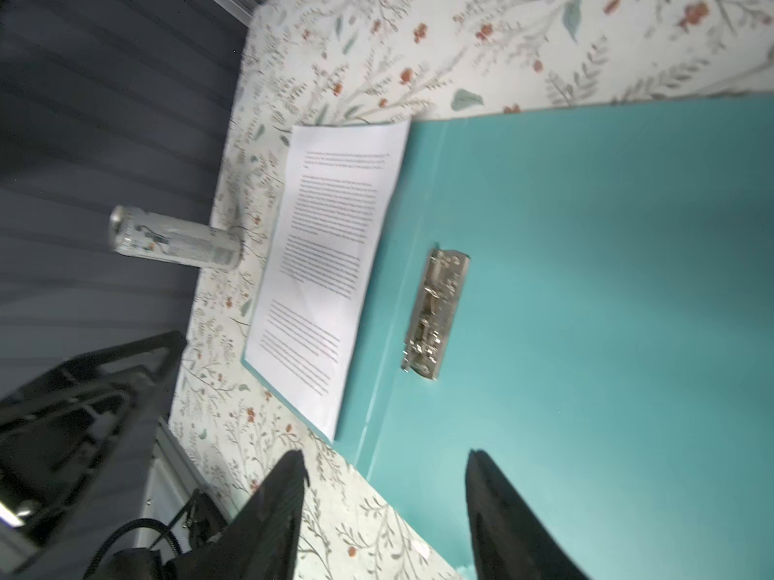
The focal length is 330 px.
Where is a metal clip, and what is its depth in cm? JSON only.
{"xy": [446, 264], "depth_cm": 26.7}
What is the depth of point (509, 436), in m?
0.221
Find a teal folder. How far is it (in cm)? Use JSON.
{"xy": [652, 377], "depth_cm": 17.9}
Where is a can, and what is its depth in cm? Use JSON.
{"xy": [146, 234], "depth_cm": 39.3}
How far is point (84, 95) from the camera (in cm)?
46.3
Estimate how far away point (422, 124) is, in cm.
30.2
